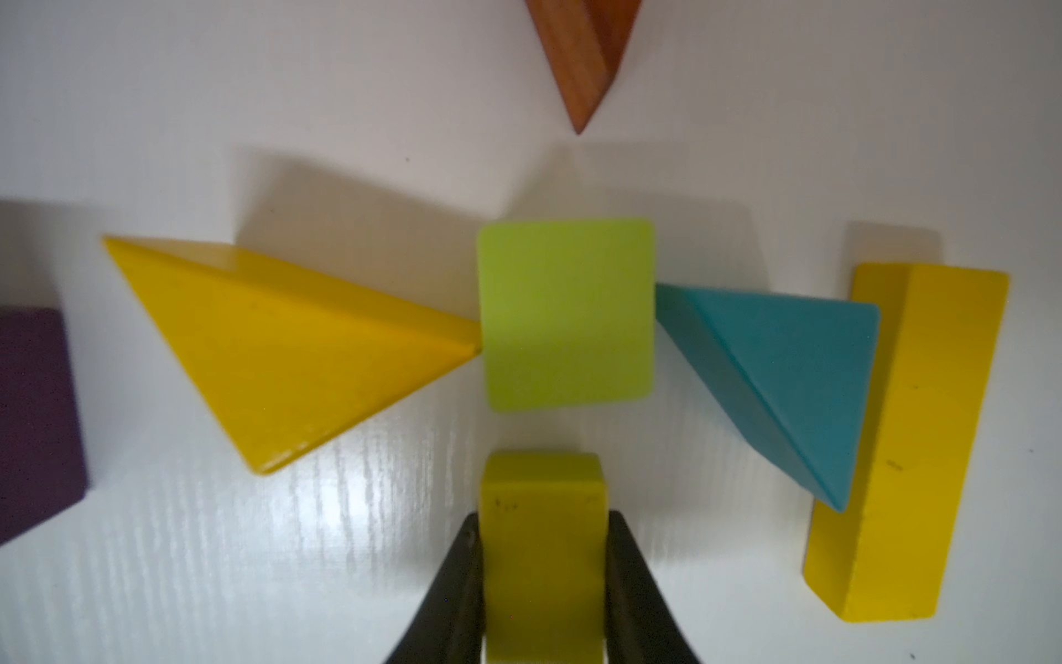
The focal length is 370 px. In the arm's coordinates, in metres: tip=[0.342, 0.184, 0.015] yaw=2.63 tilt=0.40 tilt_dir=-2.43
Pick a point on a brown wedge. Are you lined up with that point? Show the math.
Brown wedge: at (581, 52)
Spot straight below the gripper: (541, 537)
Gap right in the picture ≈ 0.005 m
Gap up in the picture ≈ 0.104 m
Picture right, in the arm's axes = (cos(yaw), sin(yaw)) = (cos(2.63), sin(2.63)) = (-0.872, 0.490)
Picture up, in the arm's axes = (-sin(yaw), cos(yaw)) = (-0.490, -0.872)
Move = gap right × picture right + gap up × picture up = 0.005 × (-0.872, 0.490) + 0.104 × (-0.490, -0.872) = (-0.055, -0.088) m
New position = tip + move = (0.342, 0.184) + (-0.055, -0.088) = (0.287, 0.096) m
Length of the move = √((-0.055)² + (-0.088)²) = 0.104 m
Lined up (within 0.02 m)? 0.104 ≥ 0.02, so no
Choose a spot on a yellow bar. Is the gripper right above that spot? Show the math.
Yellow bar: at (542, 545)
Spot straight below the gripper: (541, 537)
Gap right in the picture ≈ -0.001 m
Gap up in the picture ≈ 0.006 m, ignoring height (the point only appears below the landing spot because of the viewpoint)
Picture right, in the arm's axes = (cos(yaw), sin(yaw)) = (cos(2.63), sin(2.63)) = (-0.872, 0.490)
Picture up, in the arm's axes = (-sin(yaw), cos(yaw)) = (-0.490, -0.872)
Move = gap right × picture right + gap up × picture up = -0.001 × (-0.872, 0.490) + 0.006 × (-0.490, -0.872) = (-0.002, -0.006) m
New position = tip + move = (0.342, 0.184) + (-0.002, -0.006) = (0.340, 0.178) m
Length of the move = √((-0.002)² + (-0.006)²) = 0.006 m
Lined up (within 0.02 m)? 0.006 < 0.02, so yes
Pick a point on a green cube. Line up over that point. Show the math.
Green cube: at (566, 314)
Spot straight below the gripper: (541, 537)
Gap right in the picture ≈ 0.001 m
Gap up in the picture ≈ 0.056 m
Picture right, in the arm's axes = (cos(yaw), sin(yaw)) = (cos(2.63), sin(2.63)) = (-0.872, 0.490)
Picture up, in the arm's axes = (-sin(yaw), cos(yaw)) = (-0.490, -0.872)
Move = gap right × picture right + gap up × picture up = 0.001 × (-0.872, 0.490) + 0.056 × (-0.490, -0.872) = (-0.028, -0.048) m
New position = tip + move = (0.342, 0.184) + (-0.028, -0.048) = (0.314, 0.136) m
Length of the move = √((-0.028)² + (-0.048)²) = 0.056 m
Already lined up (within 0.02 m)? 0.056 ≥ 0.02, so no
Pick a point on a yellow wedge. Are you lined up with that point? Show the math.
Yellow wedge: at (300, 349)
Spot straight below the gripper: (541, 537)
Gap right in the picture ≈ -0.047 m
Gap up in the picture ≈ 0.048 m
Picture right, in the arm's axes = (cos(yaw), sin(yaw)) = (cos(2.63), sin(2.63)) = (-0.872, 0.490)
Picture up, in the arm's axes = (-sin(yaw), cos(yaw)) = (-0.490, -0.872)
Move = gap right × picture right + gap up × picture up = -0.047 × (-0.872, 0.490) + 0.048 × (-0.490, -0.872) = (0.017, -0.065) m
New position = tip + move = (0.342, 0.184) + (0.017, -0.065) = (0.359, 0.119) m
Length of the move = √(0.017² + (-0.065)²) = 0.067 m
Lined up (within 0.02 m)? 0.067 ≥ 0.02, so no
